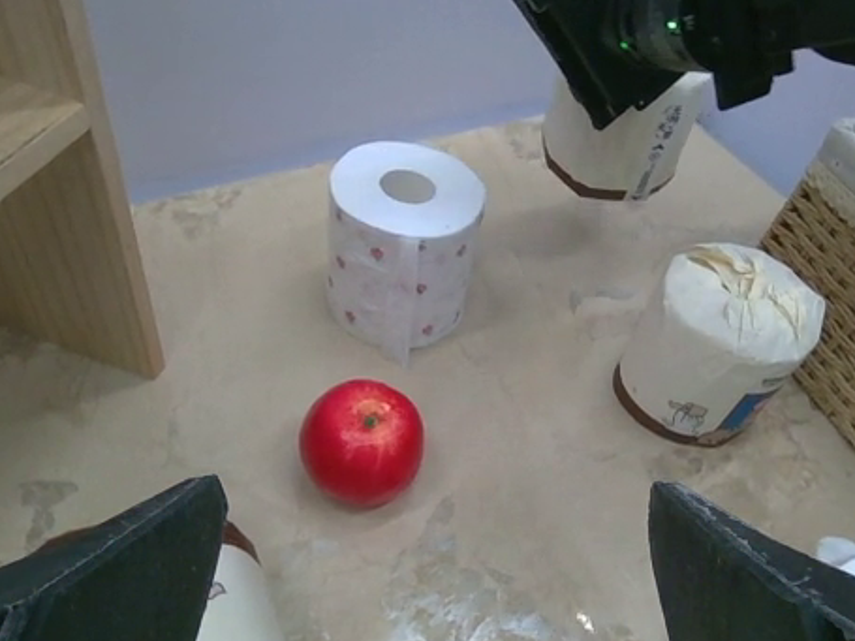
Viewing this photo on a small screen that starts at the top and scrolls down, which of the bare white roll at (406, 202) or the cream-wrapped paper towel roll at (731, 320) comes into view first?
The bare white roll.
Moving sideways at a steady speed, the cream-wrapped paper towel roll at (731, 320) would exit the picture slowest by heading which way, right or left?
Left.
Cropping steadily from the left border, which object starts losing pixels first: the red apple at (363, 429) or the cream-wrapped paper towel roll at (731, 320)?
The red apple.
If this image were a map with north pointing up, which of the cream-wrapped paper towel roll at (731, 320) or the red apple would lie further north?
The cream-wrapped paper towel roll.
